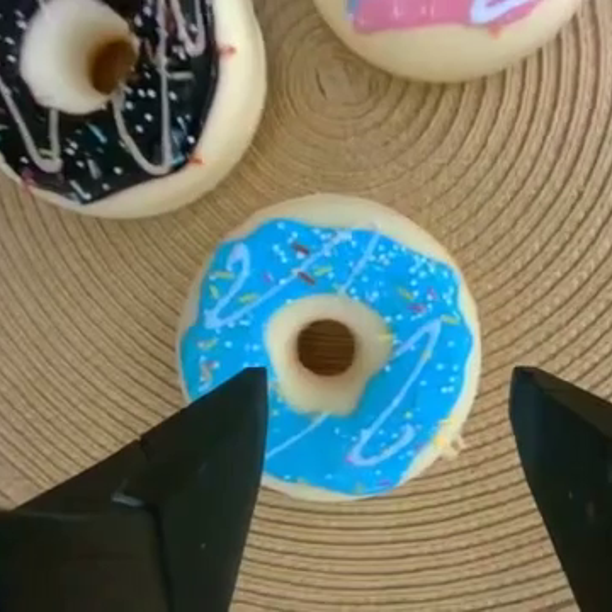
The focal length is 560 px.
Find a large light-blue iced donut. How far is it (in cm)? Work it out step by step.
Location: (327, 257)
Edges: (235, 233), (436, 457)
Size in pixels = sqrt((436 - 235)**2 + (457 - 233)**2) = 301 px
Actual size ~ 7.5 cm
Depth = focal length * actual size / size in pixels = 560 * 7.5 / 301 = 14.0 cm
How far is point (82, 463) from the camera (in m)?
0.17
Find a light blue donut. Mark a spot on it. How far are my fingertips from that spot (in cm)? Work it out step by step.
Where the fingertips would meet: pixel (403, 397), depth ~ 10.9 cm
Light blue donut: pixel (345, 456), depth ~ 13.7 cm
Ahead = object depth - fingertip depth = 13.7 - 10.9 = 2.8 cm
Right of the fingertips ~ -1.1 cm
Down from the fingertips ~ 1.9 cm
Total distance = sqrt(ahead**2 + right**2 + down**2) = sqrt(2.8**2 + (-1.1)**2 + 1.9**2) = 3.6 cm
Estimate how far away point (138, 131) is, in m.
0.13
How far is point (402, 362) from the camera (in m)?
0.14
